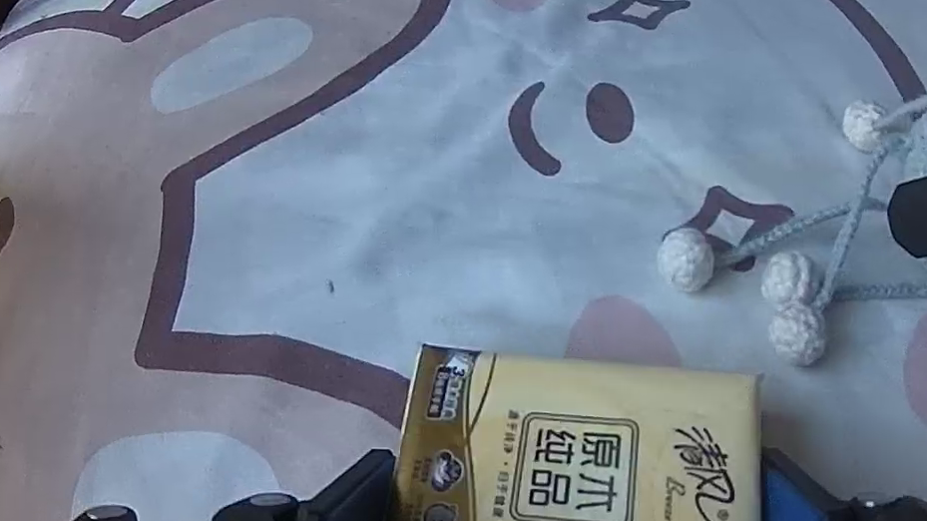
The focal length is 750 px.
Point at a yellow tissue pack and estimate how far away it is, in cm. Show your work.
Pixel: (573, 493)
Opposite edges: (395, 475), (759, 510)
Span in the image = √((759 - 395)² + (510 - 475)²) = 366 px
True span ≈ 6.6 cm
Depth = focal length × true span / span in the image = 750 × 6.6 / 366 = 13.5 cm
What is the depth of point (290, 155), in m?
0.22
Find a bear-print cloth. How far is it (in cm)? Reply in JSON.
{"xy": [289, 142], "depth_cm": 22.3}
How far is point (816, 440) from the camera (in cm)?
16.8
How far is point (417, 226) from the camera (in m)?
0.20
